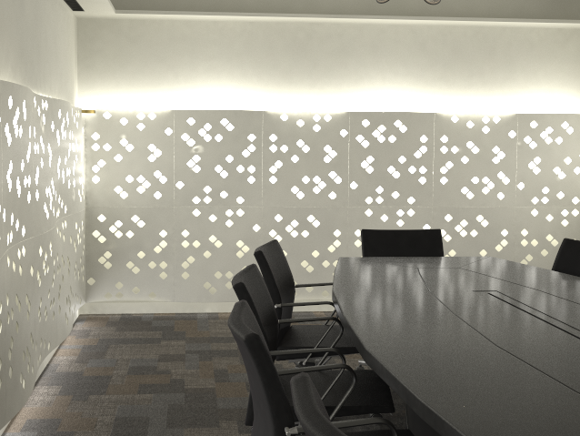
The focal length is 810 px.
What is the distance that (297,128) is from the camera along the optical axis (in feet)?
18.0

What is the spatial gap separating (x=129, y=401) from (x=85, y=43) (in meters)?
2.72

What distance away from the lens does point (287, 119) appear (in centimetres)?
548

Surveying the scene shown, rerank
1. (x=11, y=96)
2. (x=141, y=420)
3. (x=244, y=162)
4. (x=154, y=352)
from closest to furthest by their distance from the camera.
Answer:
1. (x=11, y=96)
2. (x=141, y=420)
3. (x=154, y=352)
4. (x=244, y=162)

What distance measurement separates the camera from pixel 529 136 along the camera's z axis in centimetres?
569

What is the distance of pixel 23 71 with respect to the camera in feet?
11.9

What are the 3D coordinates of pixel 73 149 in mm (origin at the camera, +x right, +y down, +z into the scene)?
(-1309, -412, 4816)

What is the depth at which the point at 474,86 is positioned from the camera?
18.9ft

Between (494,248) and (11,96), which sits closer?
(11,96)

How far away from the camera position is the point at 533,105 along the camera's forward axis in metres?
5.82

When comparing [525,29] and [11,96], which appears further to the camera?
[525,29]

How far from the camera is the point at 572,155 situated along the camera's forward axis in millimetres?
5737

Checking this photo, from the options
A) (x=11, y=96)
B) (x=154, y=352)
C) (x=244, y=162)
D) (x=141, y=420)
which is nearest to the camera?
(x=11, y=96)

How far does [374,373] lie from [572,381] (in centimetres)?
107

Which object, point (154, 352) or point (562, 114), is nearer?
point (154, 352)

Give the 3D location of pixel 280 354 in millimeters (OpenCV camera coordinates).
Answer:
(-29, 411, 2438)

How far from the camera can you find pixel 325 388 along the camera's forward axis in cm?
264

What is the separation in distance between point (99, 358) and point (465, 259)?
2056 millimetres

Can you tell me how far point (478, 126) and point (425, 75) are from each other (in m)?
0.51

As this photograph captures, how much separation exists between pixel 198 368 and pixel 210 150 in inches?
67.2

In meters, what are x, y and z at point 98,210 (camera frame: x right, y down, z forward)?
(-1.28, -0.05, 5.35)

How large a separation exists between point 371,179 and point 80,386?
8.35 feet

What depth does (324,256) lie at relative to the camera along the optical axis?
5.59 meters
